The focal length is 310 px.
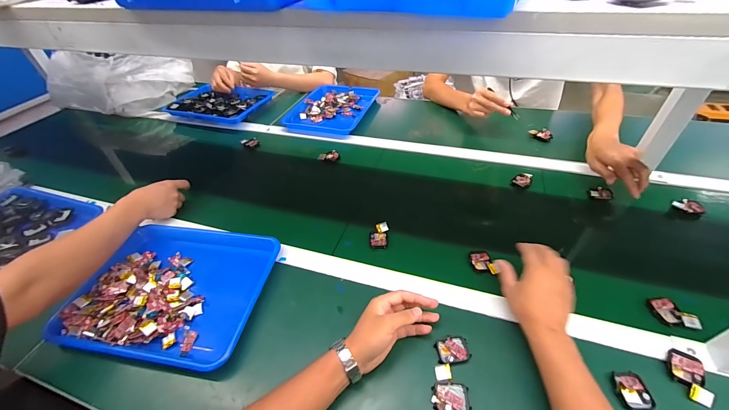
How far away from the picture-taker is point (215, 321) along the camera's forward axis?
1.667 feet

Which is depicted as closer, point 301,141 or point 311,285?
point 311,285

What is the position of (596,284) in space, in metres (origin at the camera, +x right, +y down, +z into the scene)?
(0.404, 0.139, 0.534)

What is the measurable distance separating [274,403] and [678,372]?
1.729 feet

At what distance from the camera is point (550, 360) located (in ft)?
1.256

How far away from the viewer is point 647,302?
48.7 cm

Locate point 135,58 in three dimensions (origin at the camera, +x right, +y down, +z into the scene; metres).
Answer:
(-0.796, -0.510, 1.065)

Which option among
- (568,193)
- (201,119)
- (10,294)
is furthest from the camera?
(201,119)

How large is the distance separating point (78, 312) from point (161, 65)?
994 millimetres

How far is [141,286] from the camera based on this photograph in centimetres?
54.1

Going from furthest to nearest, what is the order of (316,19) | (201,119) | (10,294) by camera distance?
(201,119), (10,294), (316,19)

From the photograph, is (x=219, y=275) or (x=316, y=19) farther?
(x=219, y=275)

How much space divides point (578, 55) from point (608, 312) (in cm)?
44.9

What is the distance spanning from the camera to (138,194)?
617 mm

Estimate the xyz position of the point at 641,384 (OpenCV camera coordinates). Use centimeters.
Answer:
(36.0, 23.4, 39.8)

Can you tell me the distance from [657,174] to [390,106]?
2.381 feet

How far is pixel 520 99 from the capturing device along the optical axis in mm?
1020

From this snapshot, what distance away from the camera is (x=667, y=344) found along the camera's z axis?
1.430ft

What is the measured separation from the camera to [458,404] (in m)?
0.399

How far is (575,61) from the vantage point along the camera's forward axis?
26.9cm

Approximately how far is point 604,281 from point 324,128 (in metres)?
0.772

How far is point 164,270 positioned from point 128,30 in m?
0.397

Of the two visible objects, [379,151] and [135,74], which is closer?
[379,151]
